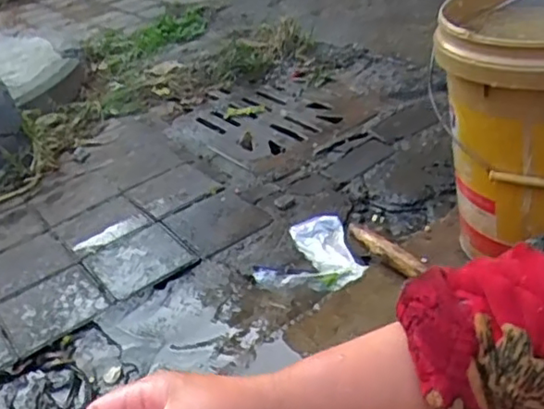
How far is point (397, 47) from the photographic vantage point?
1.92m

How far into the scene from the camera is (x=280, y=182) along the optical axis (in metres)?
1.47

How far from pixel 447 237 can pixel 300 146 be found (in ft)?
2.23

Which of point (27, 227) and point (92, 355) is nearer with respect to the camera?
point (92, 355)

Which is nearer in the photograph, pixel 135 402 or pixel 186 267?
pixel 135 402

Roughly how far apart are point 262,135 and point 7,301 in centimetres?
76.2

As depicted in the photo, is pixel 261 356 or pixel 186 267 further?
pixel 186 267

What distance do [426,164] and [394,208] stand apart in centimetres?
17.1

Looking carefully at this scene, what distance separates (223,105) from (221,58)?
20.7 cm

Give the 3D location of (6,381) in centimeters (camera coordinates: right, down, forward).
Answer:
(-46.7, 31.2, 108.9)

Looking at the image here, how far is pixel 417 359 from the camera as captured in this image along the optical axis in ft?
1.08

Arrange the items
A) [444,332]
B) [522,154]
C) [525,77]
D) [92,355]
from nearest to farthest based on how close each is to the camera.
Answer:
1. [444,332]
2. [525,77]
3. [522,154]
4. [92,355]

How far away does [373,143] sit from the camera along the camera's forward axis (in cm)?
154.4

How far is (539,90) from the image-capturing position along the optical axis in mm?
707

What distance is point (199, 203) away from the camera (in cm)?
144.5

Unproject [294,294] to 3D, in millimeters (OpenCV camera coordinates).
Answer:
(43, 172, 1176)

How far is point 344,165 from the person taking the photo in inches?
58.88

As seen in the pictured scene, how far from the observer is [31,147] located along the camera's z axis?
1.66 metres

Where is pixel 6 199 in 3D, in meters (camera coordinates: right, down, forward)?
(-0.692, -0.013, 1.602)

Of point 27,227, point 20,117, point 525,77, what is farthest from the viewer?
point 20,117

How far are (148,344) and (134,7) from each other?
6.207 ft

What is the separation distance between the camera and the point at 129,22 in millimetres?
2527

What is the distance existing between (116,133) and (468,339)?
161.3 cm
